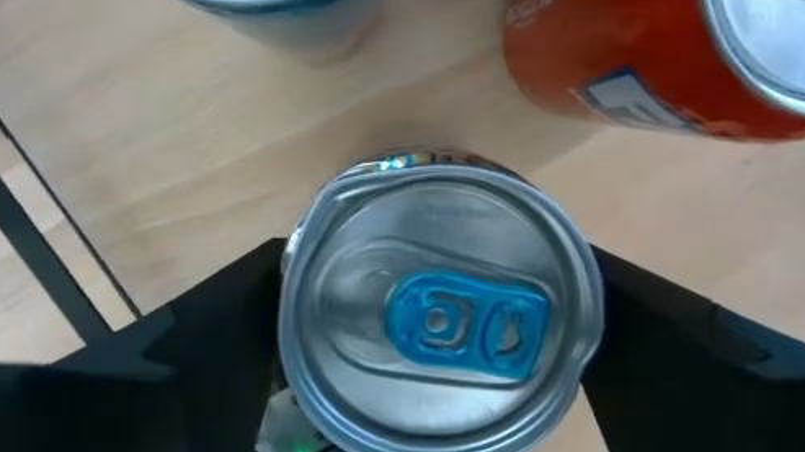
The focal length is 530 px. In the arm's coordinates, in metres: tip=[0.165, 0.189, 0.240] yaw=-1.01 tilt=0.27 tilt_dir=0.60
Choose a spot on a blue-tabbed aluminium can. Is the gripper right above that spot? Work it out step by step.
Blue-tabbed aluminium can: at (443, 309)
Going straight down, the gripper lands at: (416, 259)
Gap right in the picture ≈ 0.002 m
Gap up in the picture ≈ -0.001 m
Picture right, in the arm's axes = (cos(yaw), sin(yaw)) = (cos(-1.01), sin(-1.01)) = (0.532, -0.847)
Picture up, in the arm's axes = (-sin(yaw), cos(yaw)) = (0.847, 0.532)
Move = gap right × picture right + gap up × picture up = 0.002 × (0.532, -0.847) + (-0.001) × (0.847, 0.532) = (0.000, -0.002) m
Target = tip + move = (0.165, 0.189) + (0.000, -0.002) = (0.165, 0.187) m
Distance to move = √(0.000² + (-0.002)²) = 0.002 m
Lined up (within 0.02 m)? 0.002 < 0.02, so yes
